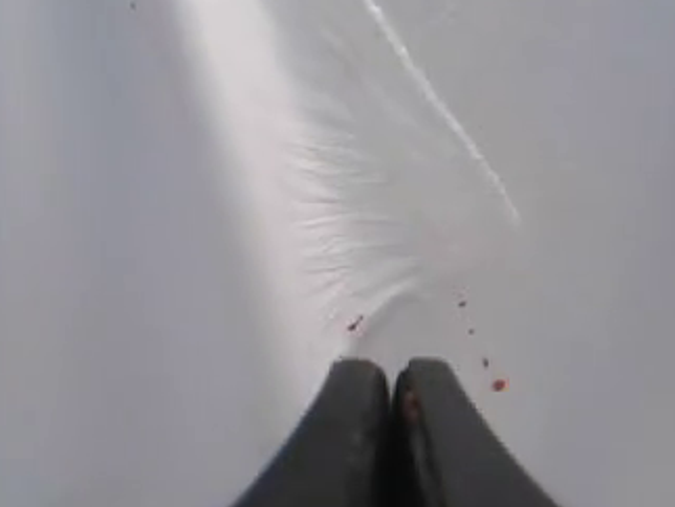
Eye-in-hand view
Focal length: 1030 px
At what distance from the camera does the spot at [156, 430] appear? 76.3 cm
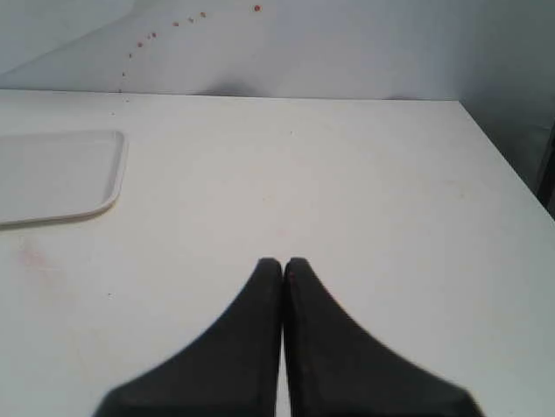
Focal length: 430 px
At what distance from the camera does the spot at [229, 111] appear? 66.2 cm
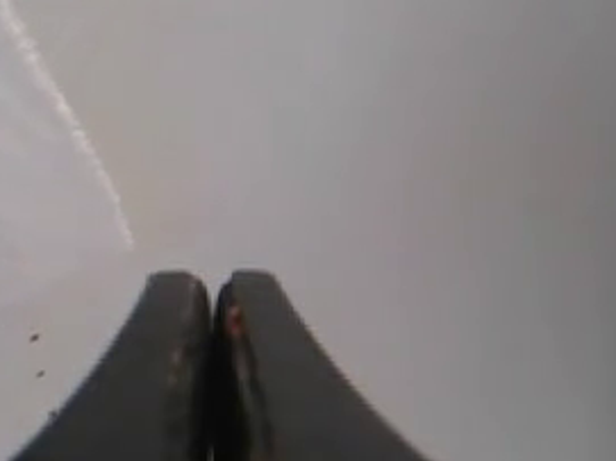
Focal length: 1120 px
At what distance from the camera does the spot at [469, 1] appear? 58.3 cm
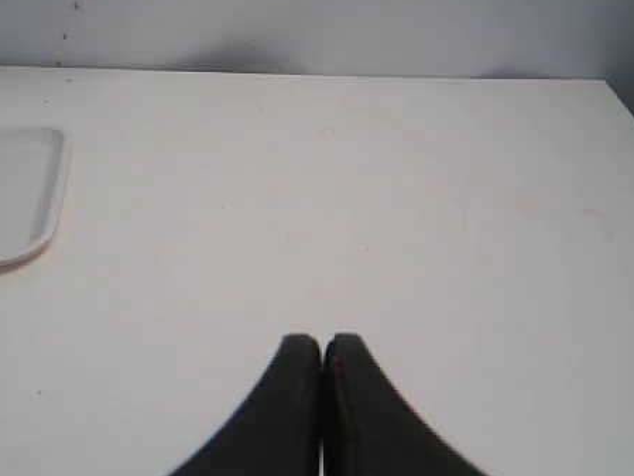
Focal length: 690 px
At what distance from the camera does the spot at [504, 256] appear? 45.5 cm
